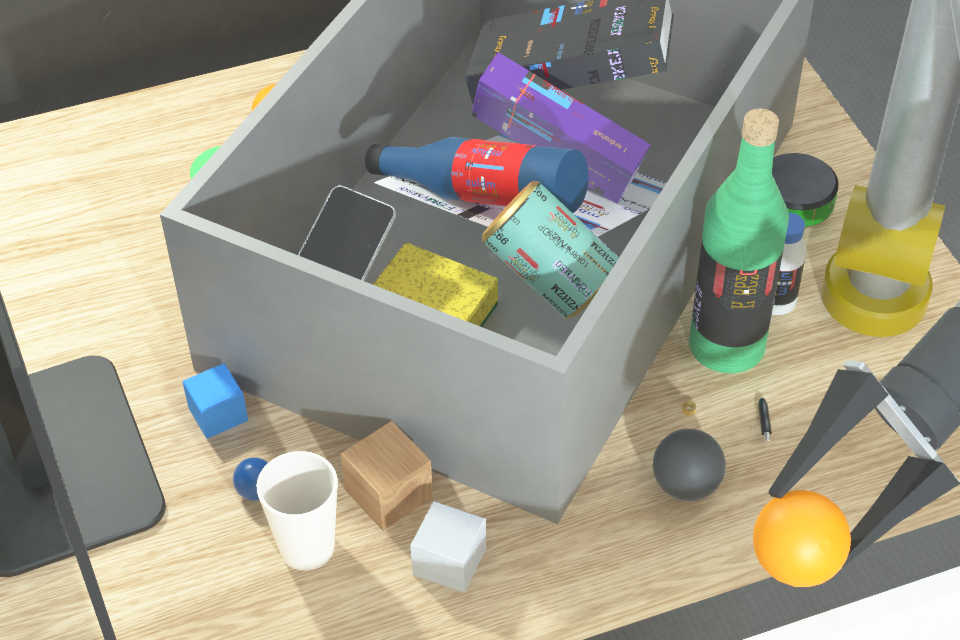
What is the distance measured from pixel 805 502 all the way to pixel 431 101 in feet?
2.67

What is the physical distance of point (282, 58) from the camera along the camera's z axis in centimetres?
199.7

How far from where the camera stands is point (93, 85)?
2004mm

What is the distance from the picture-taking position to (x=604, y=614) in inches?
59.30

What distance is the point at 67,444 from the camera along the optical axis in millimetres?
1622

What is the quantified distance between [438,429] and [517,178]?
242mm

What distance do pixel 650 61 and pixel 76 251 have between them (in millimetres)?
630

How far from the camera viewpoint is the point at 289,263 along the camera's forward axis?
1.49 m

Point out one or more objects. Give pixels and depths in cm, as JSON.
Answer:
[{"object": "cube", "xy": [387, 475], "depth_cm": 153.5}, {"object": "cup", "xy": [300, 494], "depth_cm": 153.6}]

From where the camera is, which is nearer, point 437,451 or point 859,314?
point 437,451

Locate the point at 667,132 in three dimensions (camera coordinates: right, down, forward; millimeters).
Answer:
(209, -209, 1904)

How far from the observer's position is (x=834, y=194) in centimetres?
179.7

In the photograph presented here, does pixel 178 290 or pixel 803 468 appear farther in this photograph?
pixel 178 290

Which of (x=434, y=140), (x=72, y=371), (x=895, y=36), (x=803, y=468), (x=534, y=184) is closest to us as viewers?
(x=803, y=468)

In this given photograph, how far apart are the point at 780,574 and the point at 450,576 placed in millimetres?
335

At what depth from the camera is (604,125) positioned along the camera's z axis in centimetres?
166.8

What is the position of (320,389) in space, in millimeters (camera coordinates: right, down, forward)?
(-149, 65, 1603)

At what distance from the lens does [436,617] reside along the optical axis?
1.51 meters
